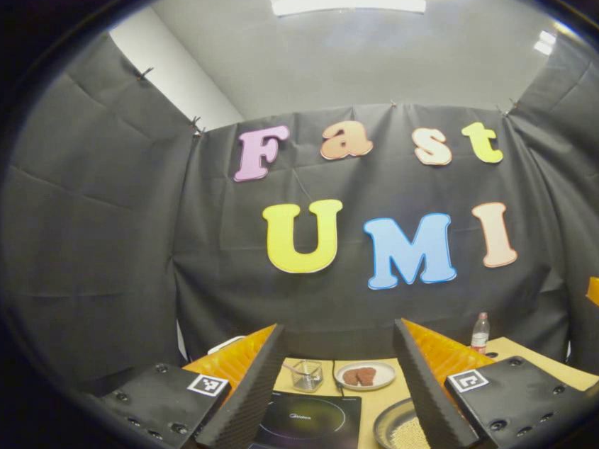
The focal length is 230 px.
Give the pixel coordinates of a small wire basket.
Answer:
(305, 374)

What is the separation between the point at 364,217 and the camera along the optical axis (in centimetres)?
92.7

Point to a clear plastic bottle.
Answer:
[480,333]

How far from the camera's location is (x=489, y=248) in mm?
720

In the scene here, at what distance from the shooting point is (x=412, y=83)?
197.8cm

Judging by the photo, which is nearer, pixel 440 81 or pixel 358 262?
pixel 358 262

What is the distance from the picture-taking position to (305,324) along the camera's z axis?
0.86 metres

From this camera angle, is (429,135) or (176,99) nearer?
(429,135)

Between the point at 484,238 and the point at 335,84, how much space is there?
2606mm

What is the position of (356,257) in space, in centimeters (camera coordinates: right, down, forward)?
(22.7, 15.2, 88.4)

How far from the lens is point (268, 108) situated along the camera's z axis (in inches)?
112.47

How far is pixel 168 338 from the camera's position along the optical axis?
0.80 metres

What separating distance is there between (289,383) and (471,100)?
3.56m

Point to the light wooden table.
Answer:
[539,365]

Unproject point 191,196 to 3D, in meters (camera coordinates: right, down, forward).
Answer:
(-0.598, -0.171, 1.133)

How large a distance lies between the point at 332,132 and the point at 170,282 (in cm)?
119.4

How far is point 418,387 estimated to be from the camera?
64 mm

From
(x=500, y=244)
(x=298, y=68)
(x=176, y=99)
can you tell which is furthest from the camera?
(x=298, y=68)

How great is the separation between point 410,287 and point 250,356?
2.795ft

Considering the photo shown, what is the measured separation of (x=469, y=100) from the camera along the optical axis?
1.88 meters
